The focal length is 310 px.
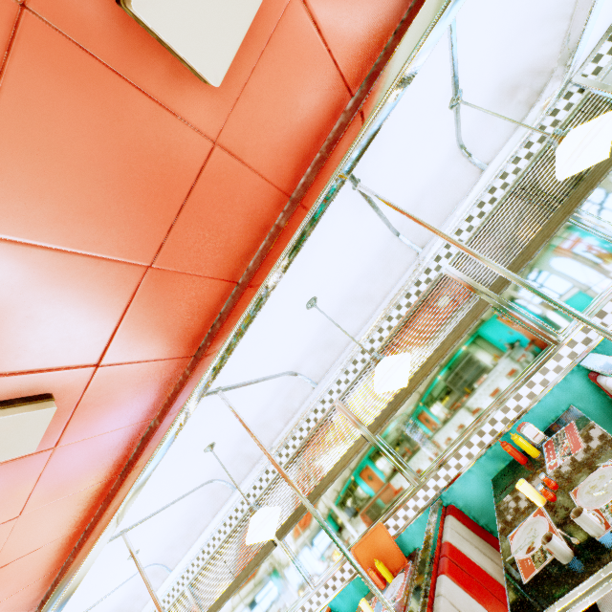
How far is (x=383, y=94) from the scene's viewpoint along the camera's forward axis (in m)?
1.67

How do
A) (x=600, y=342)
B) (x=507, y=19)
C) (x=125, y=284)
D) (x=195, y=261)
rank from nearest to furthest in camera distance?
(x=125, y=284) → (x=195, y=261) → (x=507, y=19) → (x=600, y=342)

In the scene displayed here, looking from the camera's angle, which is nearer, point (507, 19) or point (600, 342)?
point (507, 19)

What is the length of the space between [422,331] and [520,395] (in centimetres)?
106

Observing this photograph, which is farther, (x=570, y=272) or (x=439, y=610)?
(x=570, y=272)

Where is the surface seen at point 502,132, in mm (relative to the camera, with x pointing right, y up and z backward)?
(1928, 1703, -3002)

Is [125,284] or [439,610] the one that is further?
[439,610]

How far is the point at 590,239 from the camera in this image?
9.05ft

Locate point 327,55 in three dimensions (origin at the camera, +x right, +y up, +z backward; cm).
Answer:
(11, 123, -150)

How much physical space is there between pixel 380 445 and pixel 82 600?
3954 millimetres

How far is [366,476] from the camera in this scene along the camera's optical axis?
141 inches

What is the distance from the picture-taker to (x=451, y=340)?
3.18 meters

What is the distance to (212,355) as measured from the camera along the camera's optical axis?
2.14 m

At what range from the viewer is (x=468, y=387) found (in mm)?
3145

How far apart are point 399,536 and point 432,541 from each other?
3.22ft

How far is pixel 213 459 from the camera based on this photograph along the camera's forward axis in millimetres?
3766

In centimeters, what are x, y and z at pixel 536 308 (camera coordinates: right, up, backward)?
(220, -2, -291)

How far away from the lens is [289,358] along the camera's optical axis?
11.2ft

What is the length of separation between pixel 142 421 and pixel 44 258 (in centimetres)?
159

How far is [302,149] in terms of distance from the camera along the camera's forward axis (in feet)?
5.81

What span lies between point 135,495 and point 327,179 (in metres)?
2.94

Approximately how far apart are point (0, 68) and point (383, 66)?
66.7 inches

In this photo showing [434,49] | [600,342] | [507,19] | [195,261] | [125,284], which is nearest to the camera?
[125,284]
